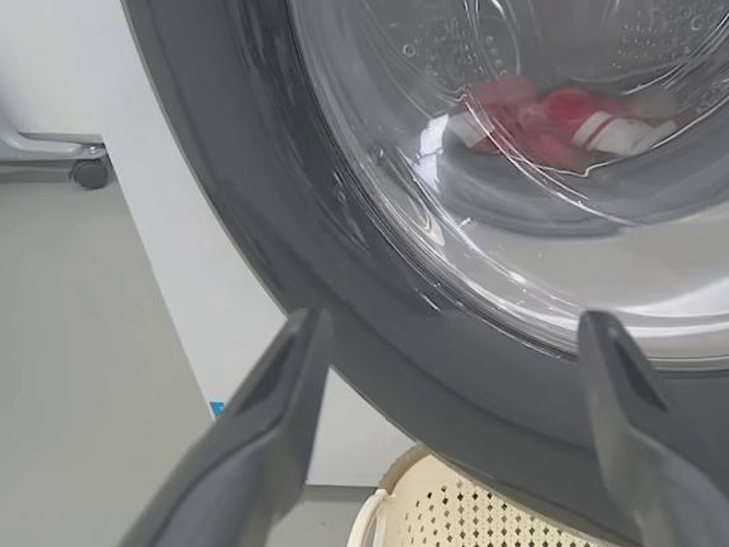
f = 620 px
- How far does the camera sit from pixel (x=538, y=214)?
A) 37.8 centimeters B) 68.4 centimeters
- A) 37.8 centimeters
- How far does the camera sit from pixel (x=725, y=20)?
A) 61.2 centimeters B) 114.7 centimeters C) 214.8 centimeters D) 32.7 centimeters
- D) 32.7 centimeters
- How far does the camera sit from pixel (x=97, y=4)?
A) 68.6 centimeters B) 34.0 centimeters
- B) 34.0 centimeters
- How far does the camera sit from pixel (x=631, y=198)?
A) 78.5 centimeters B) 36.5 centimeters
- B) 36.5 centimeters
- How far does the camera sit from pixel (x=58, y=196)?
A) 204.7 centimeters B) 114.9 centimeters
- B) 114.9 centimeters
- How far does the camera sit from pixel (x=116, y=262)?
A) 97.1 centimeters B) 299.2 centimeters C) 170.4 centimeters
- A) 97.1 centimeters
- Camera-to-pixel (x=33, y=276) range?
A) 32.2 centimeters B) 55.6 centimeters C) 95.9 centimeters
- C) 95.9 centimeters
